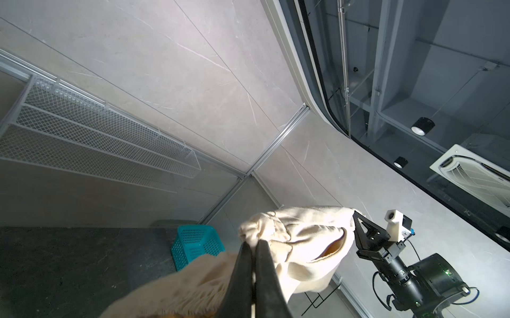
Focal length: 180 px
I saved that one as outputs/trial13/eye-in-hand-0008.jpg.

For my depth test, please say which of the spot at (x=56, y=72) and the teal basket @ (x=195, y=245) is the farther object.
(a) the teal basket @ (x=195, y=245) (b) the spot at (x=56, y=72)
a
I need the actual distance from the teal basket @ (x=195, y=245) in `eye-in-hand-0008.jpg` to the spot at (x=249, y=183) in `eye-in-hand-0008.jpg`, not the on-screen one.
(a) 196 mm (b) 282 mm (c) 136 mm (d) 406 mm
d
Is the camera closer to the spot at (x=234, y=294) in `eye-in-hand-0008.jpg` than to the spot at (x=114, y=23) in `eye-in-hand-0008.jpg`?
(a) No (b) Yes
b
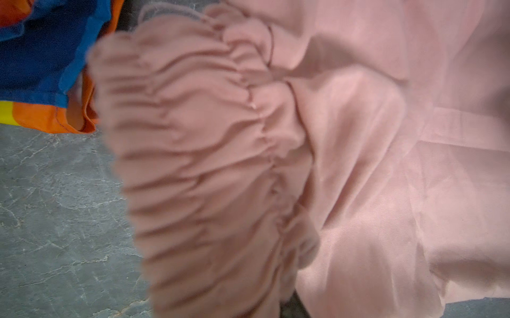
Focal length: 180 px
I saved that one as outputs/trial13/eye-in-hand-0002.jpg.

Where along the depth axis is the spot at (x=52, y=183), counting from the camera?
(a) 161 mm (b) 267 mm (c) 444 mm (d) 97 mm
a
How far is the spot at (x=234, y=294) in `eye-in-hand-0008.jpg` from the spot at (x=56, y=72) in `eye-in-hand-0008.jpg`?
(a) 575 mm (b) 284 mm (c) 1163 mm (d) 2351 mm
a
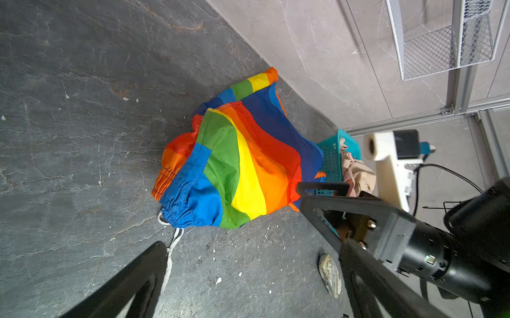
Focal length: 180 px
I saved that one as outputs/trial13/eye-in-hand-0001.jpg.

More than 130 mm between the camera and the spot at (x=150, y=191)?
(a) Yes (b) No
a
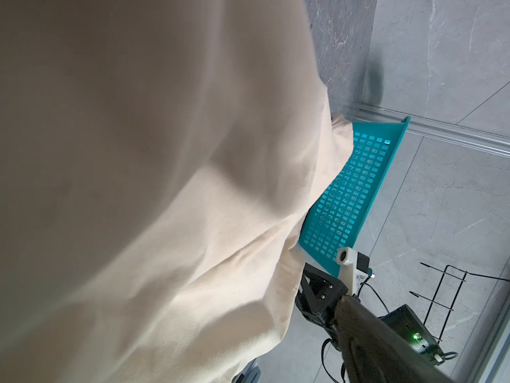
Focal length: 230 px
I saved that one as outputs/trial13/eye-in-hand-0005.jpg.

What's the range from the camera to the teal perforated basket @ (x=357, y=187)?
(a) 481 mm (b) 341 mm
a
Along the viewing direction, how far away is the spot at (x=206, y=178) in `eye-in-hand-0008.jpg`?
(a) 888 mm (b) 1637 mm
a
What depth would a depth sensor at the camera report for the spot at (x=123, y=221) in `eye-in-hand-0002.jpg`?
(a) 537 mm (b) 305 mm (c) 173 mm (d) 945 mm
c
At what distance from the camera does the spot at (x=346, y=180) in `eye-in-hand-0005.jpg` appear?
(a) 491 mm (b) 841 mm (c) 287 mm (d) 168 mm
a
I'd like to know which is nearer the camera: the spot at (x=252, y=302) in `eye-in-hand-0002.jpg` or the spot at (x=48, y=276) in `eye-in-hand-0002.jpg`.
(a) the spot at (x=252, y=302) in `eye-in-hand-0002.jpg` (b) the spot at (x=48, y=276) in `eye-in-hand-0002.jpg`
a
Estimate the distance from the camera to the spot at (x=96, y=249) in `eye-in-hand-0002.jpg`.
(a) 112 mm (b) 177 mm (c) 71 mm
b
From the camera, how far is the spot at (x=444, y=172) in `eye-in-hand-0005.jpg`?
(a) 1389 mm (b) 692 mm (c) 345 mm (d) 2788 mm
b
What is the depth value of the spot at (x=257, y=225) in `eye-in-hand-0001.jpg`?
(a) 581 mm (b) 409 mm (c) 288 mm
b
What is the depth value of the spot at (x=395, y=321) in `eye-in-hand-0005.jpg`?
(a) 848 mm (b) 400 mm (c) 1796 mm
b
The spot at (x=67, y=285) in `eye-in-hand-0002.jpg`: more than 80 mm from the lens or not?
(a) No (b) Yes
b
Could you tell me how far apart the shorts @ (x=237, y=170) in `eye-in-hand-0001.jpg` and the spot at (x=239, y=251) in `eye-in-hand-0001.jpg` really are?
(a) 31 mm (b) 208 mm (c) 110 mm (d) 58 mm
b
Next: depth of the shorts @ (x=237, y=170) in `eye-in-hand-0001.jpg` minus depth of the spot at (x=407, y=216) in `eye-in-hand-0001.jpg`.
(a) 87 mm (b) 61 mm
a
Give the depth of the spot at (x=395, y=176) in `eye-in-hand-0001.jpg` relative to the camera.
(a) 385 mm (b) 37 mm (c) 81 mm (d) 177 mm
d
